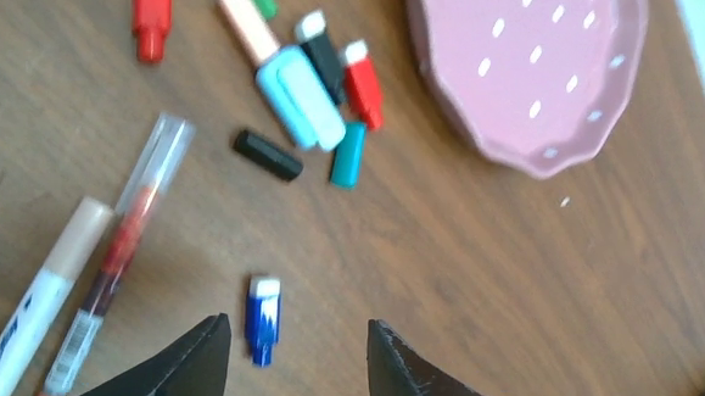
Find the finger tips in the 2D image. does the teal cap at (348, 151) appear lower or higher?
The teal cap at (348, 151) is higher in the 2D image.

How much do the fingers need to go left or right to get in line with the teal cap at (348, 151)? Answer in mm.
About 21 mm right.

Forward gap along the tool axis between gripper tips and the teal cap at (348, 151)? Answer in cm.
That'd be 10.6 cm.

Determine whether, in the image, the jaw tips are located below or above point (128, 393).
In the image, the jaw tips are above point (128, 393).

